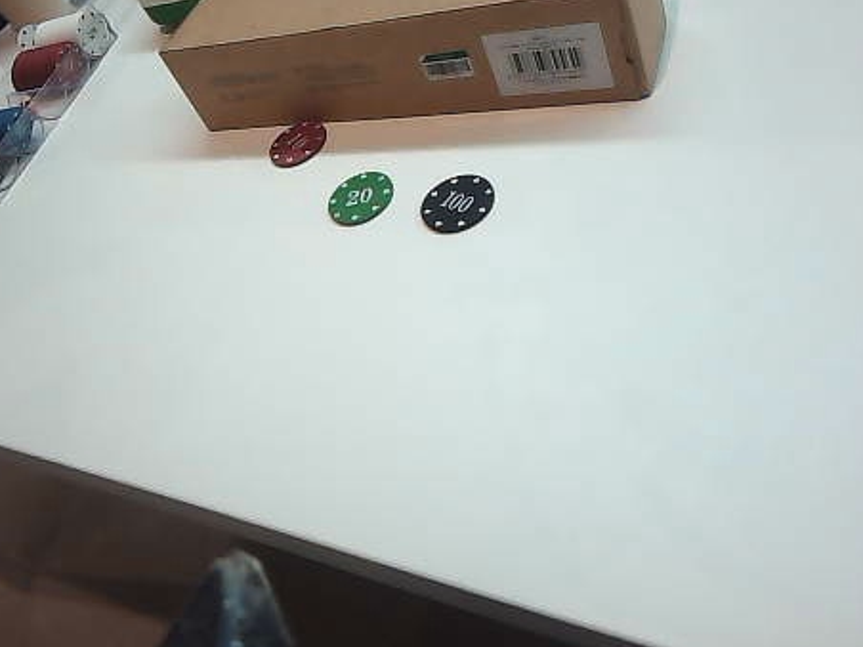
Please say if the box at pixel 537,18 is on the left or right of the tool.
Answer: Going by the photo, right.
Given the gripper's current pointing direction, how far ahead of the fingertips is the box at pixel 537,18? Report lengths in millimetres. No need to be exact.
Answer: Still 356 millimeters.
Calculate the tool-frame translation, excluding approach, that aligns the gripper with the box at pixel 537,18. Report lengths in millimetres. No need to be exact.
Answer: Move 109 millimeters right and 50 millimeters down.
